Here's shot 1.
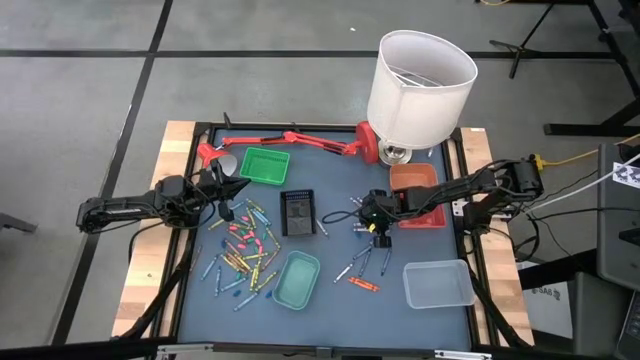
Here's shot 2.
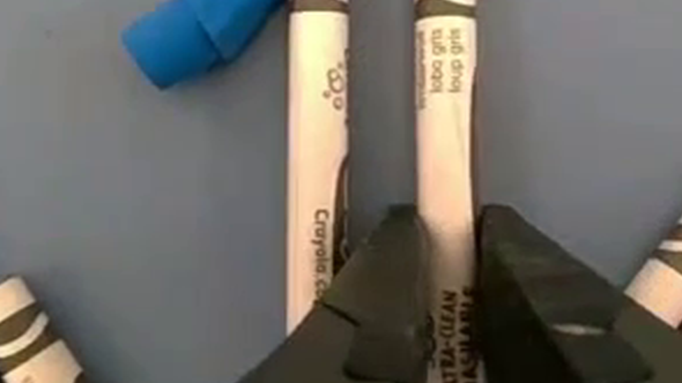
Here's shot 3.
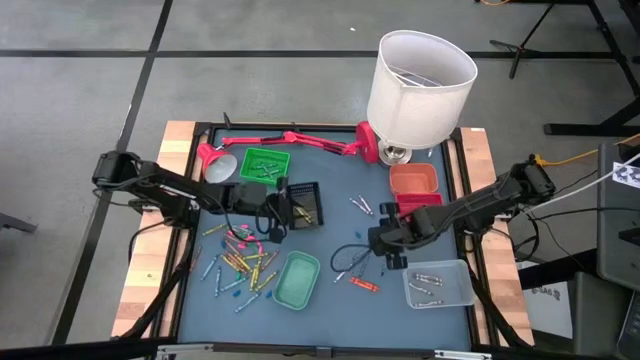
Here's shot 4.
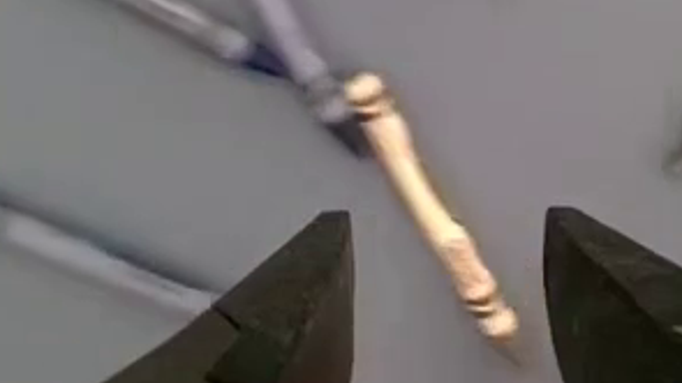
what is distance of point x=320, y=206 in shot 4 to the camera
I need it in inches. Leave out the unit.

7.5

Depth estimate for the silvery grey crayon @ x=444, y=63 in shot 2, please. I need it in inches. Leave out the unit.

3.9

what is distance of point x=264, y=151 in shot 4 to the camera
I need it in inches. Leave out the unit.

7.3

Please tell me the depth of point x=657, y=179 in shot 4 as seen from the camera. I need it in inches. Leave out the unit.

8.0

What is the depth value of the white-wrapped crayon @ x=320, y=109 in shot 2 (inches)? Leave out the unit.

4.0

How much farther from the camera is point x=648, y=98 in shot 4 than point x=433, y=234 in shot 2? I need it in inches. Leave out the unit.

3.8

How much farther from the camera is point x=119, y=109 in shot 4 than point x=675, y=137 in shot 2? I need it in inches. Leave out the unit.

2.8

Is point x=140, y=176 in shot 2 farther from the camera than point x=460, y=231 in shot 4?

No.

